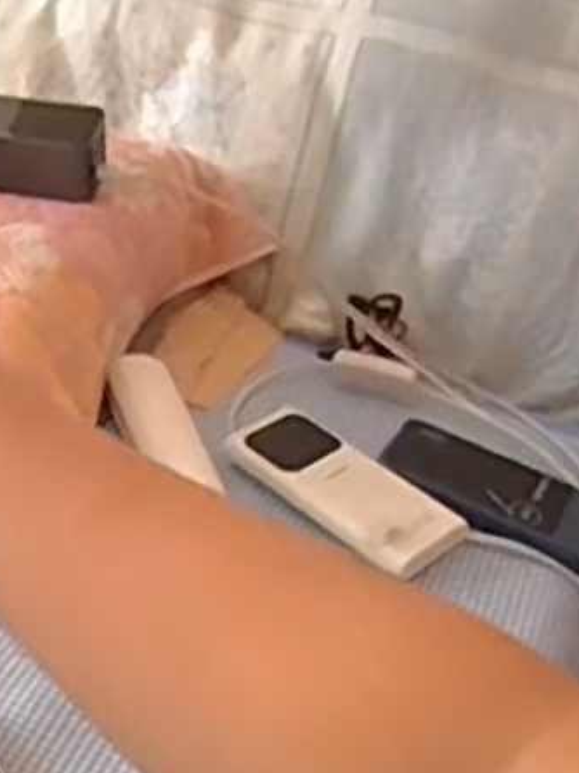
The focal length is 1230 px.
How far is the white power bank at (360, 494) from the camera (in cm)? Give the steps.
Edges: (243, 428), (440, 558)
Real size ≈ 14.7 cm
Size in pixels = sqrt((440 - 243)^2 + (558 - 428)^2) = 236 px
Distance = focal length * real size / size in pixels = 1230 * 14.7 / 236 = 76.6 cm
